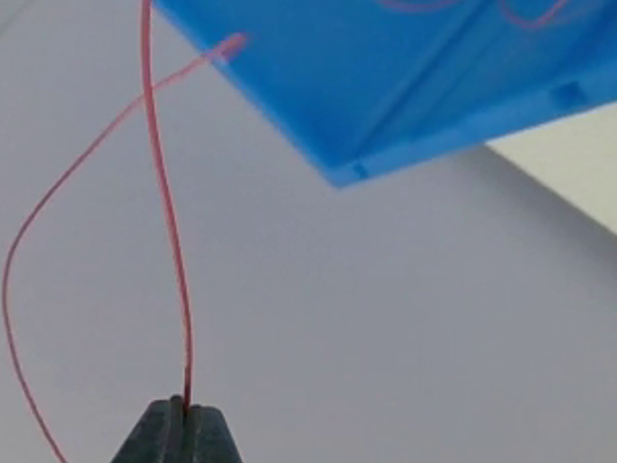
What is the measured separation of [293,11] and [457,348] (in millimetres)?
217

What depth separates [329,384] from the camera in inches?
18.09

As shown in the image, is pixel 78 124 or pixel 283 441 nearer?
pixel 283 441

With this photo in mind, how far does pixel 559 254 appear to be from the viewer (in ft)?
1.59

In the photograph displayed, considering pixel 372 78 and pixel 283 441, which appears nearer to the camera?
pixel 372 78

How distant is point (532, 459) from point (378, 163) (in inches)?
8.68

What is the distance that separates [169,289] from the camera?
0.48m

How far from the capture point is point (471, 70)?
0.29 meters

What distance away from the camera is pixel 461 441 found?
1.465 ft

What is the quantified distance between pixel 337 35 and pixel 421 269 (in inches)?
6.82

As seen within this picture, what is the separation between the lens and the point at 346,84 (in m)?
0.36

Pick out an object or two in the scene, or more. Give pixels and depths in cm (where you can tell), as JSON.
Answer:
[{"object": "blue bin", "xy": [419, 23], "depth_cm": 36.6}, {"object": "single red strand", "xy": [169, 208]}]

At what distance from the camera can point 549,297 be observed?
0.48m

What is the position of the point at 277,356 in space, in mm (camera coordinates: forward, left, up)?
(466, 19, -74)

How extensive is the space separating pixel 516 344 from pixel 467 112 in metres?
0.25

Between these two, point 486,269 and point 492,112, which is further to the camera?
point 486,269

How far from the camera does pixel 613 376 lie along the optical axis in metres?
0.46

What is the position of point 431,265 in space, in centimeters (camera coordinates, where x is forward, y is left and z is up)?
(48.5, -7.2, -2.1)
